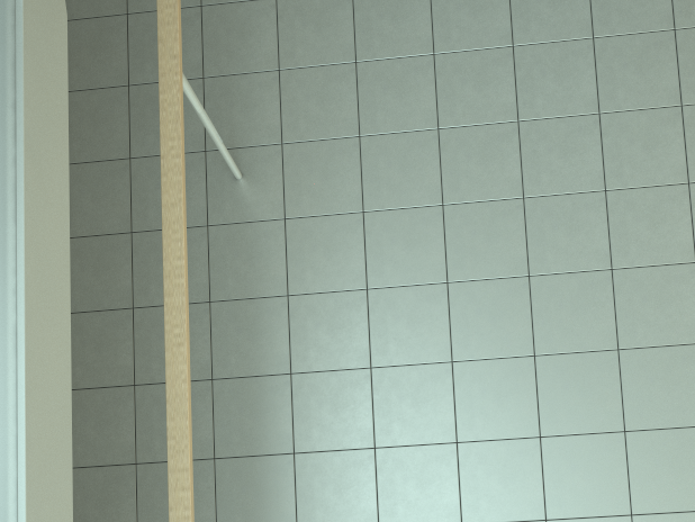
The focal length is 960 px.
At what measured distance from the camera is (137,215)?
13.7 feet

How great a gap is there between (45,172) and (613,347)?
7.19ft

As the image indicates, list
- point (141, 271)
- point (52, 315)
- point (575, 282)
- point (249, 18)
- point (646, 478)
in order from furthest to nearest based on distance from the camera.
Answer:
1. point (249, 18)
2. point (141, 271)
3. point (575, 282)
4. point (646, 478)
5. point (52, 315)

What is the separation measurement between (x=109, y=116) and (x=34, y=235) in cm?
204

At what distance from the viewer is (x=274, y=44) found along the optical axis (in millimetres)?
4334

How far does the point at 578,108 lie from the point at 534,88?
0.65ft

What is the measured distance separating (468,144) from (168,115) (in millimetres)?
1304

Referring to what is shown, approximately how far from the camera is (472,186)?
4.00 m

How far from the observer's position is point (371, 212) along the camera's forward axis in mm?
4021

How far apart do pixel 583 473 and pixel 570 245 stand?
906 millimetres

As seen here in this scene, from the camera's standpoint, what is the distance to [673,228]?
3.81 metres

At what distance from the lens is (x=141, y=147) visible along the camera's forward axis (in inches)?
168

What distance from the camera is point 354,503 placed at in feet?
11.9

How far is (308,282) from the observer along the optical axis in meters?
3.96

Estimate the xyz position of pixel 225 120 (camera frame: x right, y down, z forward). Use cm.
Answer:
(-50, -55, 425)

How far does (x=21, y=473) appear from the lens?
214cm

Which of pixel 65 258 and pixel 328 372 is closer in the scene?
pixel 65 258

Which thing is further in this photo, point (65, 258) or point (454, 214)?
point (454, 214)

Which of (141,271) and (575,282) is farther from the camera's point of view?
(141,271)

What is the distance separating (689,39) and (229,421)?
2.39 m

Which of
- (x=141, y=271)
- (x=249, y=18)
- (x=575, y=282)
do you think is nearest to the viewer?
(x=575, y=282)

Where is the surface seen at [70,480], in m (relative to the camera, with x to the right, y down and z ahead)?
(-0.69, 0.54, 2.36)

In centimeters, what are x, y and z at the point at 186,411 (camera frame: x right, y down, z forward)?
(-50, 46, 296)
